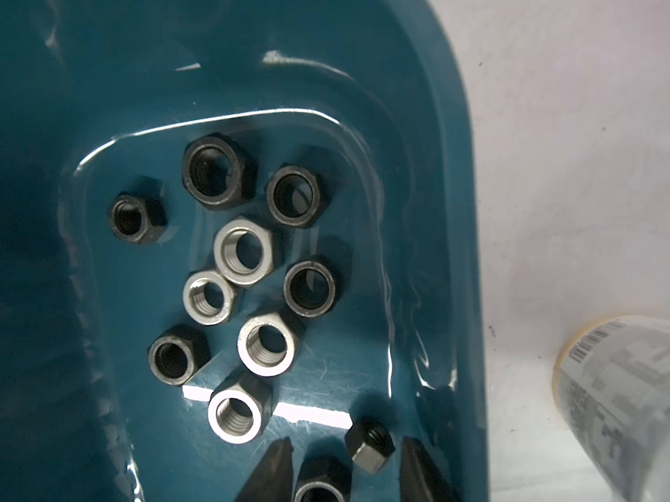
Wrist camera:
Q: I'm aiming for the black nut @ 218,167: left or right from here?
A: left
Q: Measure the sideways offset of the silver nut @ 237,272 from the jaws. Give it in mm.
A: 45 to the left
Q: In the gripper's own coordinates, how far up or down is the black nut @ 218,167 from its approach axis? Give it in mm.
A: 69 up
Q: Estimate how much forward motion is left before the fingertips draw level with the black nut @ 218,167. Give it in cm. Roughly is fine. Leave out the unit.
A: 6
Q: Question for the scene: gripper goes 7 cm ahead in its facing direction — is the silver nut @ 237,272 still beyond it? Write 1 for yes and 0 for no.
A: 0
